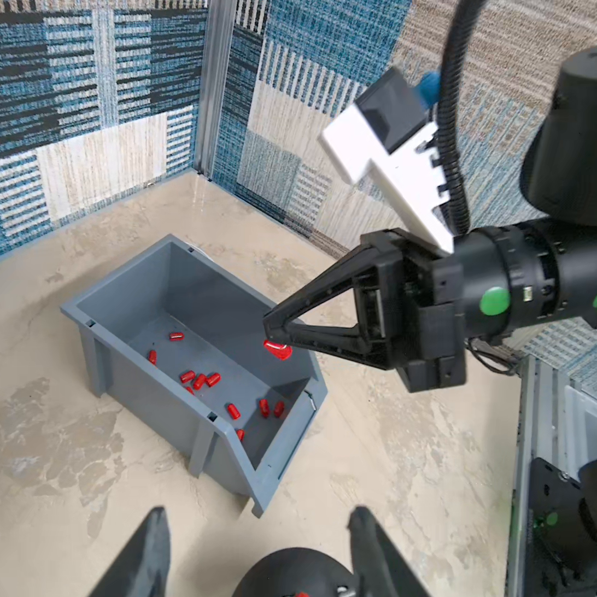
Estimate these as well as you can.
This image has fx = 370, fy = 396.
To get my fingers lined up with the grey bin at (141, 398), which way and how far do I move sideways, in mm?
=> Best guess: 120 mm to the left.
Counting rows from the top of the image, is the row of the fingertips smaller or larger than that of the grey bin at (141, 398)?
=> The row number is larger for the fingertips.
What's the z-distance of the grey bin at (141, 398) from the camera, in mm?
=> Depth: 364 mm.
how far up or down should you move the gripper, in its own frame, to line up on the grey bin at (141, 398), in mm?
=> The gripper should go 142 mm down.
